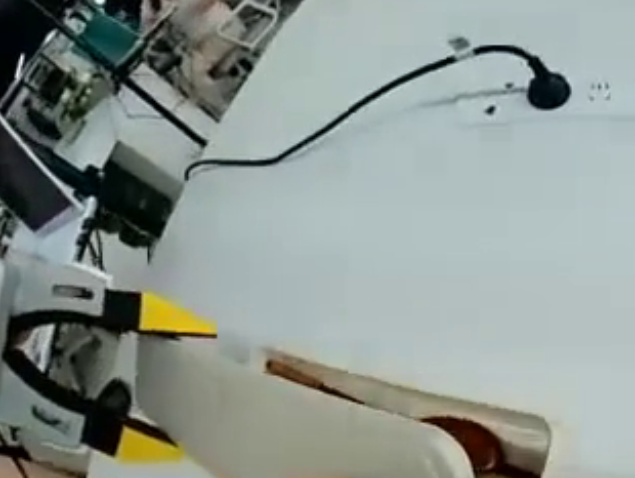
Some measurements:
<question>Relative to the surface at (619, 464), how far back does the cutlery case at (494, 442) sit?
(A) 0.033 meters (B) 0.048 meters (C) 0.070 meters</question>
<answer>B</answer>
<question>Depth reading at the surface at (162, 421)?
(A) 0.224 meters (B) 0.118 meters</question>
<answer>A</answer>
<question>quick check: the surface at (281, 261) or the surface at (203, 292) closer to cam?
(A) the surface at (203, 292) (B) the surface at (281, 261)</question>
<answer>B</answer>
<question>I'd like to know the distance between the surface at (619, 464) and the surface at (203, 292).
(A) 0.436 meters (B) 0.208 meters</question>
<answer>A</answer>
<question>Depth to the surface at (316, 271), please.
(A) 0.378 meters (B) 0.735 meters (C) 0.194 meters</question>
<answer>A</answer>
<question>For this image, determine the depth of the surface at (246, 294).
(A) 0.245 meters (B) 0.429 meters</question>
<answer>B</answer>
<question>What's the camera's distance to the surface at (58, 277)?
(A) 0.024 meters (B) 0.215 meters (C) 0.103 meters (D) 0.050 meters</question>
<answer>B</answer>
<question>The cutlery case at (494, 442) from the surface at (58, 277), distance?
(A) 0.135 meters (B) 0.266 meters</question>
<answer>B</answer>
